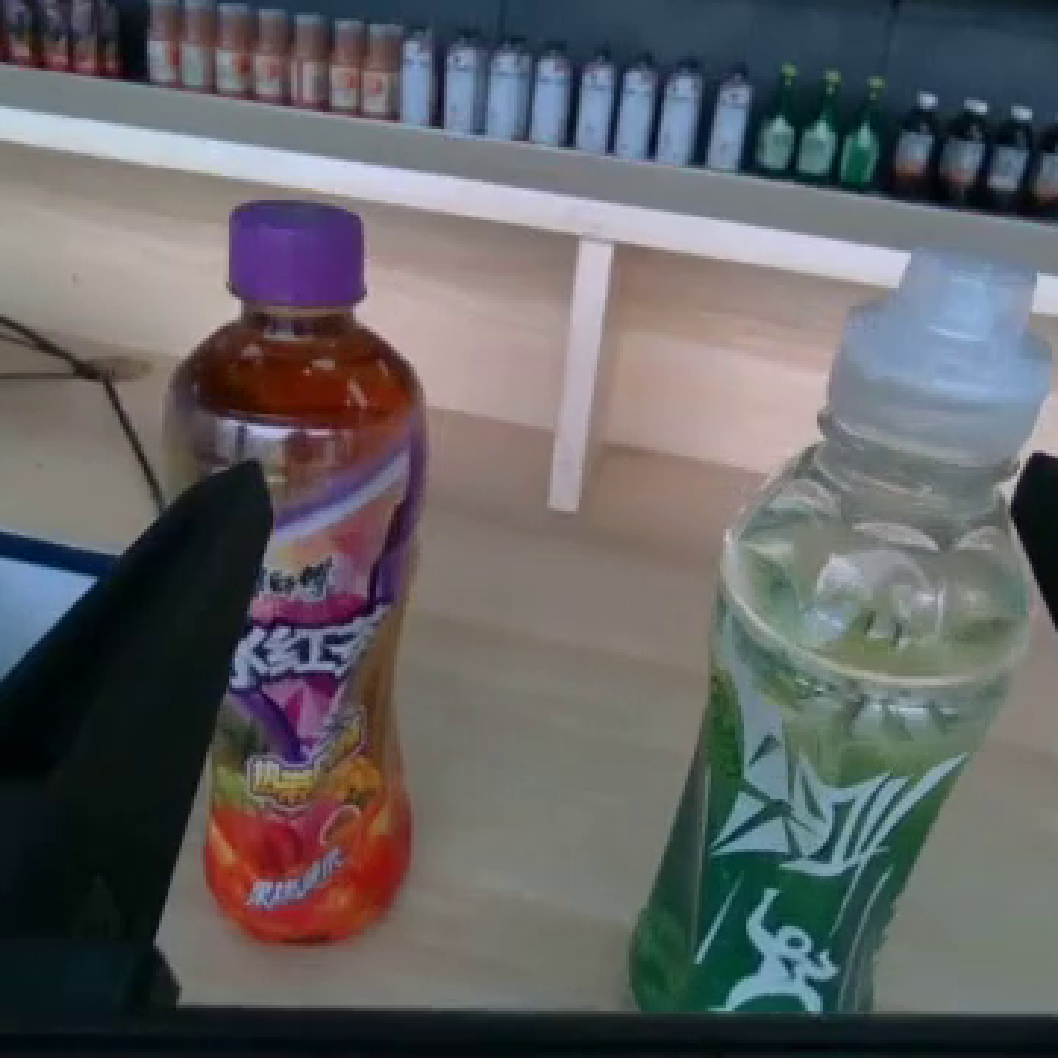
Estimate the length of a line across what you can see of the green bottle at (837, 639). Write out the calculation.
Physical size ≈ 5.4 cm
Endpoints: (716, 612), (1008, 679)
Size in the image = √((1008 - 716)² + (679 - 612)²) = 300 px
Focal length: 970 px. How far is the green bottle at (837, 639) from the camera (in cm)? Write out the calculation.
Depth = focal length · physical size / size in the image = 970 · 5.4 / 300 = 17.5 cm
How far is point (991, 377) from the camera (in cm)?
15.7
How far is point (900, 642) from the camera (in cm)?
17.2
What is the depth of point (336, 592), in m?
0.222
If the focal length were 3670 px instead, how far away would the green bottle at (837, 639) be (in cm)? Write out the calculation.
Depth = focal length · physical size / size in the image = 3670 · 5.4 / 300 = 66.1 cm
